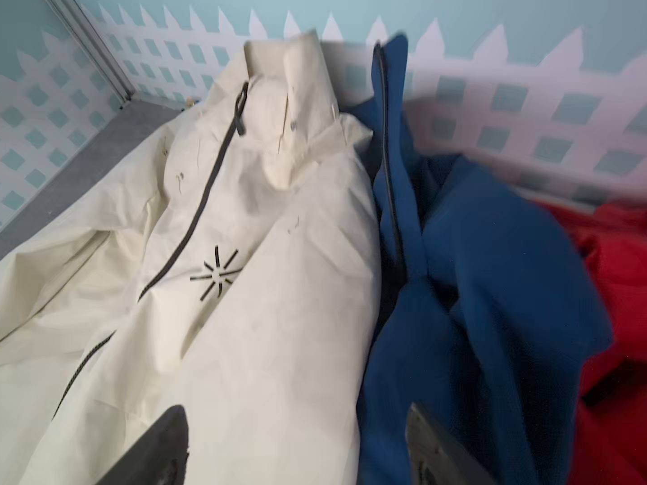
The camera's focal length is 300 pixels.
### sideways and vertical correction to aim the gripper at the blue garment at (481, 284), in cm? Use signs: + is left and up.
(-8.3, 1.6)

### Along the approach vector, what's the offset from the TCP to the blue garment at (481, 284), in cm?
5.7

